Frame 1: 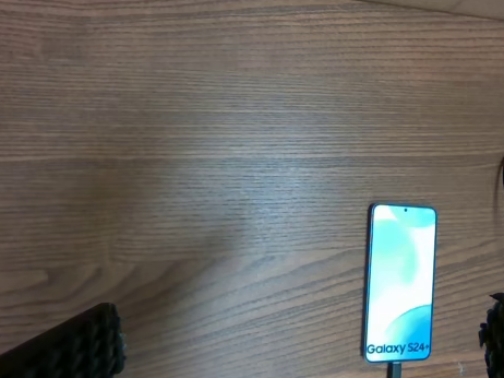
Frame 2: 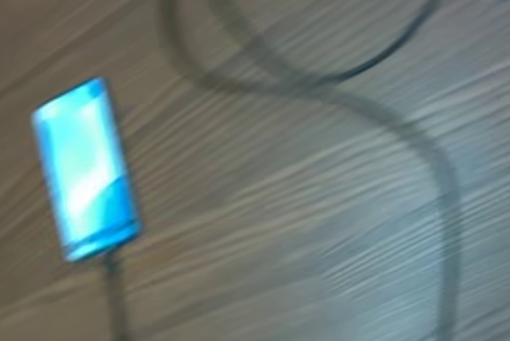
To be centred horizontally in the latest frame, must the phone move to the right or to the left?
right
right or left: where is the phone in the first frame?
right
